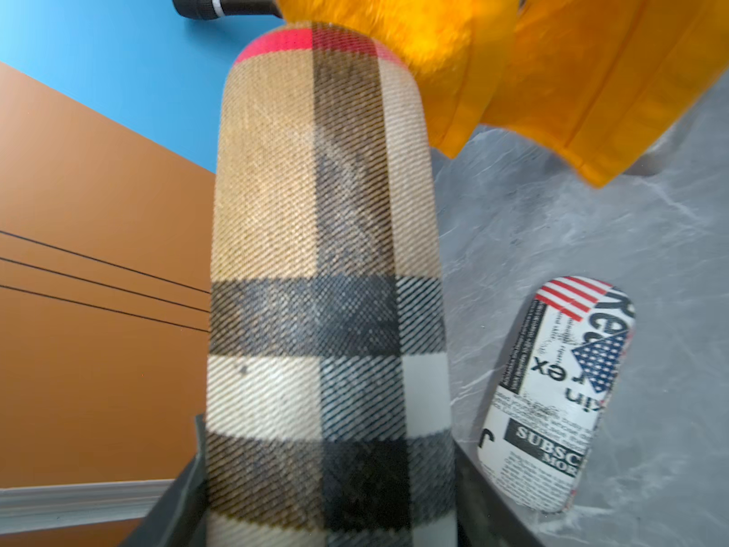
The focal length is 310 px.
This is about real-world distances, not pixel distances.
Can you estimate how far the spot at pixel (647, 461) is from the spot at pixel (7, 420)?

77.8 centimetres

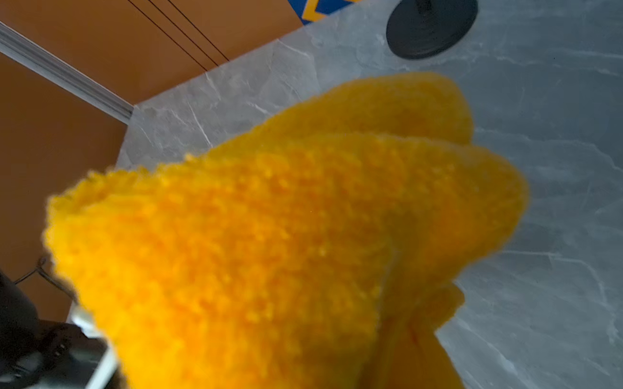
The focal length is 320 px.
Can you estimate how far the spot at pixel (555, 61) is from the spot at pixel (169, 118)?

72.0 centimetres

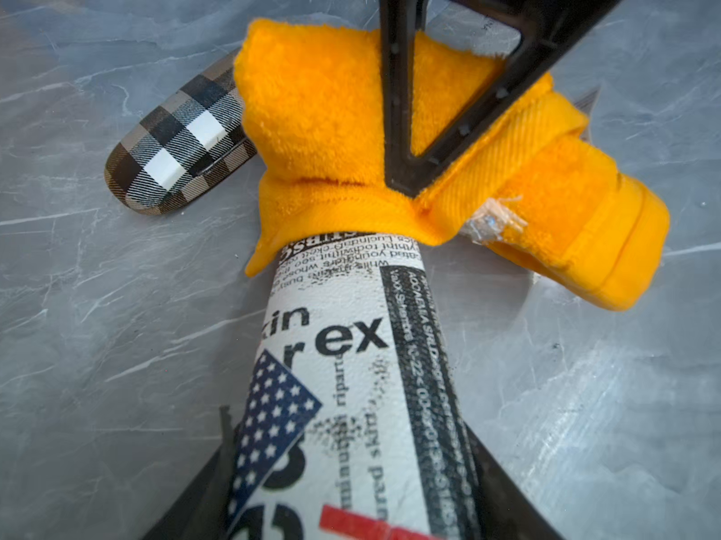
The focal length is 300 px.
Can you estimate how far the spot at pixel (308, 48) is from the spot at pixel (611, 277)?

13.3 centimetres

